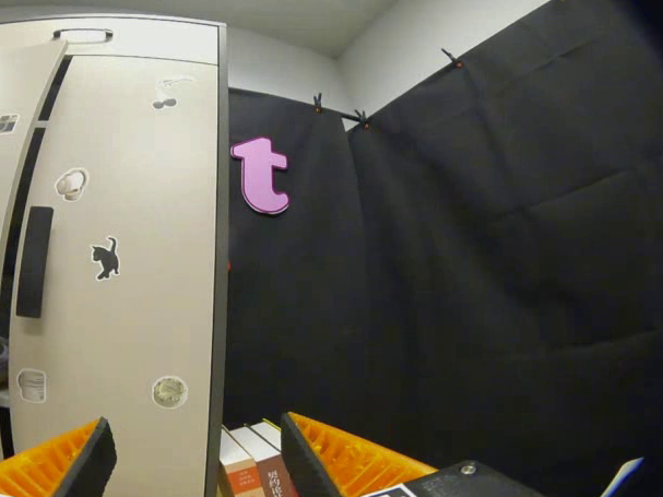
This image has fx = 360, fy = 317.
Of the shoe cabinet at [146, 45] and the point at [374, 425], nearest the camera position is the shoe cabinet at [146, 45].
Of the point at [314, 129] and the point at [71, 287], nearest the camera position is the point at [71, 287].
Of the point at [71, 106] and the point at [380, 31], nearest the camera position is the point at [71, 106].
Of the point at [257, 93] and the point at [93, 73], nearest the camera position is the point at [93, 73].
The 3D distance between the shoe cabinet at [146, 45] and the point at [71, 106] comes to 20.7 cm.
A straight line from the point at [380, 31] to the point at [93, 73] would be 196.3 cm long.
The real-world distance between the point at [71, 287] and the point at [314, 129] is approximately 104.4 cm.
